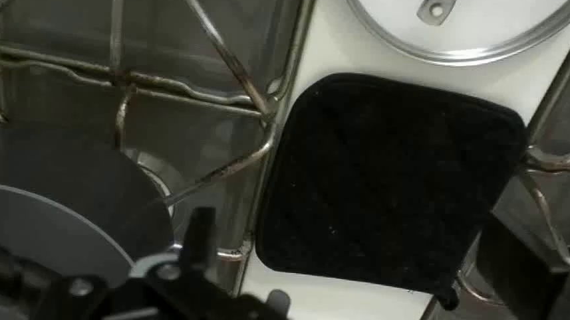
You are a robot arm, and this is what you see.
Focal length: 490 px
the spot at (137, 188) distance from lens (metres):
0.30
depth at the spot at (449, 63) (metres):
0.32
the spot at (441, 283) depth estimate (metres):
0.42
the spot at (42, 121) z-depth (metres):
0.36
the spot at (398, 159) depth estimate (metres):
0.36
